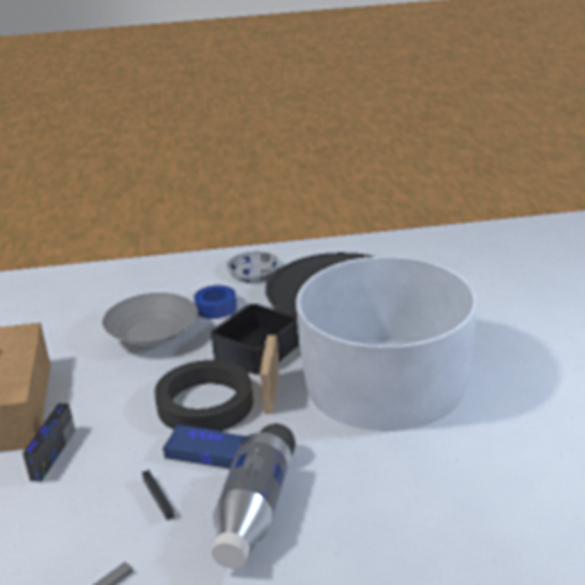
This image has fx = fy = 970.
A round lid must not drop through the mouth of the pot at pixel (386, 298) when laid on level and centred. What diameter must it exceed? Approx. 180 millimetres
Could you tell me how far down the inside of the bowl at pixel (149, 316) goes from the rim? Approx. 23 millimetres
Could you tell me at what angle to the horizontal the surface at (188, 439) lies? Approx. 0 degrees
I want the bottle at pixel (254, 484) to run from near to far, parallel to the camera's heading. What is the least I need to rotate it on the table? Approx. 13 degrees
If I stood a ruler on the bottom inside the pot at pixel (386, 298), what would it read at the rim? Approx. 105 millimetres
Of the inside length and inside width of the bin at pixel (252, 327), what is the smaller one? Approx. 66 millimetres
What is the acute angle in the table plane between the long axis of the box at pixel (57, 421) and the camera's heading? Approx. 15 degrees
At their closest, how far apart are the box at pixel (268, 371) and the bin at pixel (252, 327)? Approx. 8 millimetres
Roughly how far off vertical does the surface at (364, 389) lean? Approx. 3 degrees
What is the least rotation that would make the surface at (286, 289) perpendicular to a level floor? Approx. 66 degrees
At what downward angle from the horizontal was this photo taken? Approx. 30 degrees
